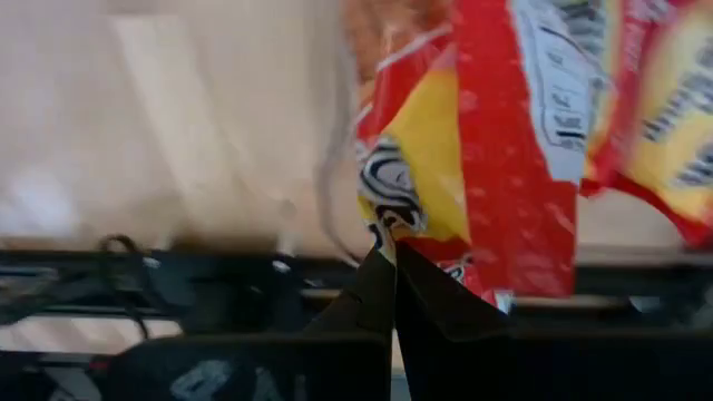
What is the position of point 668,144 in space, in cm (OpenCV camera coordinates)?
(12.7, -2.3, 14.6)

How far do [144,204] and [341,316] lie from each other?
0.887 feet

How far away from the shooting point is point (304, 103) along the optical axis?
0.223 meters

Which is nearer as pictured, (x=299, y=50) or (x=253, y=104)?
(x=299, y=50)

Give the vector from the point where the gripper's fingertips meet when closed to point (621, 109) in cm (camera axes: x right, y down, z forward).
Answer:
(9.4, -5.4, 3.3)

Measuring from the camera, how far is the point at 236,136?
24.0 cm

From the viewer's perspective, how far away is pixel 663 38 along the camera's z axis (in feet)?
0.424

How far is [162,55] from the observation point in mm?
209

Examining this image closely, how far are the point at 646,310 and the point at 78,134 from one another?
0.452m

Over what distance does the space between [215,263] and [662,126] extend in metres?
0.284

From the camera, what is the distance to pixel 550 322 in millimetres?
310

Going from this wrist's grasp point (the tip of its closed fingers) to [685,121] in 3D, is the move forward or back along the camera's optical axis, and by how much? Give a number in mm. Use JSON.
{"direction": "forward", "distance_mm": 31}

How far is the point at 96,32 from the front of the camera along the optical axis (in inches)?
8.01

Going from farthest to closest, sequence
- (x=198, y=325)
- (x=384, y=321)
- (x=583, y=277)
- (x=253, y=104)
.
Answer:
1. (x=583, y=277)
2. (x=198, y=325)
3. (x=253, y=104)
4. (x=384, y=321)

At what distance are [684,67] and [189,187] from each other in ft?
0.922

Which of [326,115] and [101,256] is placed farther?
[101,256]

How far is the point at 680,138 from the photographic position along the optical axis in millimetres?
144

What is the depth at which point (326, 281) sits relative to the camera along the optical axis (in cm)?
29.7

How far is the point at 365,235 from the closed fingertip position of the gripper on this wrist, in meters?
0.178

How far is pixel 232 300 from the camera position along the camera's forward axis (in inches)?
10.96

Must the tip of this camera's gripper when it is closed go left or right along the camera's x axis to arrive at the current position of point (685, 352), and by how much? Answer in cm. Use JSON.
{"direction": "right", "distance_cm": 2.1}

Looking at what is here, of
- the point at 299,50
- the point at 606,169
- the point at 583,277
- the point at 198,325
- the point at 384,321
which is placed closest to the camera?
the point at 384,321

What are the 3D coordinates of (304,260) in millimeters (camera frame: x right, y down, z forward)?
(-44, 49, 302)

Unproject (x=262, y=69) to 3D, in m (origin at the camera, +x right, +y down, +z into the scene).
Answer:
(-0.056, -0.077, 0.212)

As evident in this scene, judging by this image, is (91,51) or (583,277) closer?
(91,51)

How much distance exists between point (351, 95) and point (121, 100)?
5.75 inches

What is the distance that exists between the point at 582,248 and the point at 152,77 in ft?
1.076
